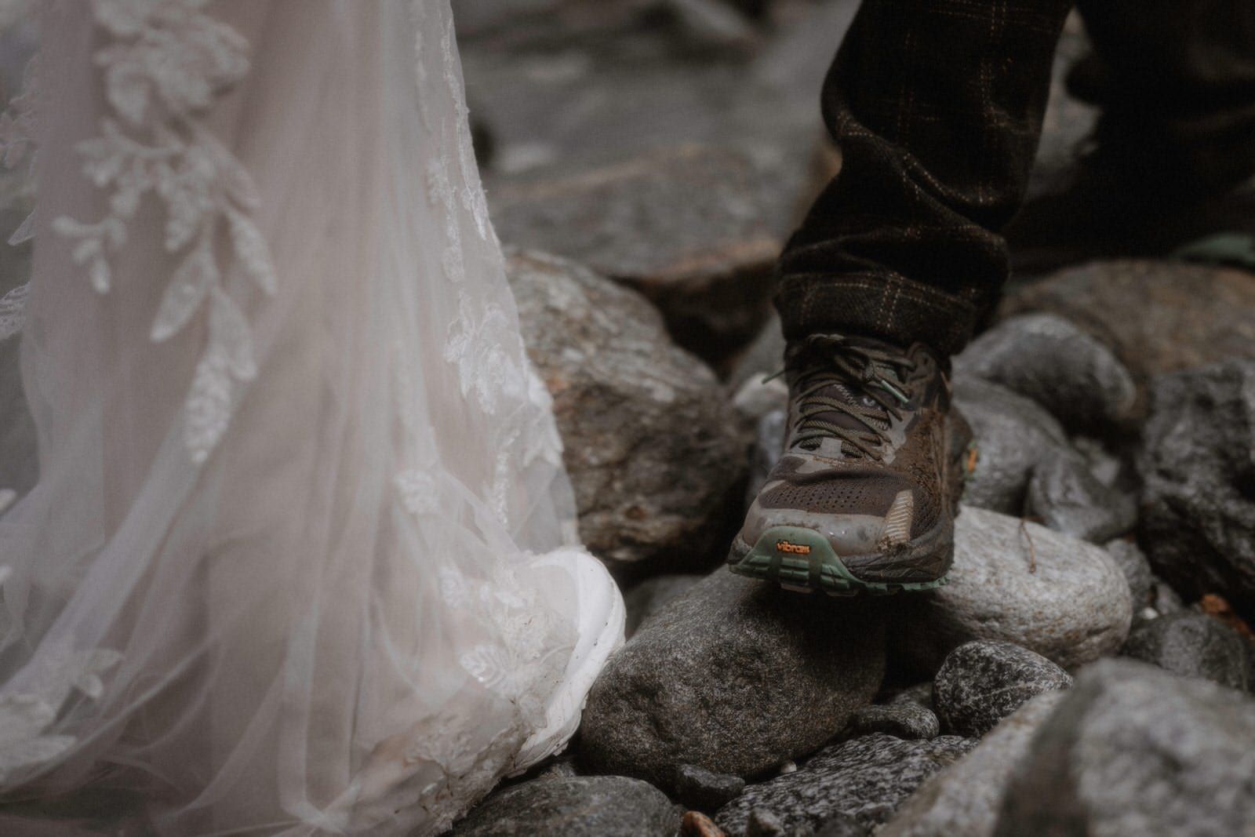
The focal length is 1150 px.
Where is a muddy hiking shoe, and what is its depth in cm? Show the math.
Pixel: (859, 472)
Edge pixels: (823, 590), (896, 349)
Span in the image = sqrt((896 - 823)^2 + (590 - 349)^2) = 252 px
True span ≈ 13.1 cm
Distance = focal length * true span / span in the image = 1150 * 13.1 / 252 = 59.8 cm
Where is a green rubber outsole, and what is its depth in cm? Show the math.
Pixel: (811, 566)
Edge pixels: (731, 556), (944, 584)
Span in the image = sqrt((944 - 731)^2 + (584 - 556)^2) = 215 px
True span ≈ 10.3 cm
Distance = focal length * true span / span in the image = 1150 * 10.3 / 215 = 55.1 cm
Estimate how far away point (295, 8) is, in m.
0.467
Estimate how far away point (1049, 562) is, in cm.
67.4
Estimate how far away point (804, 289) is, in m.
0.665
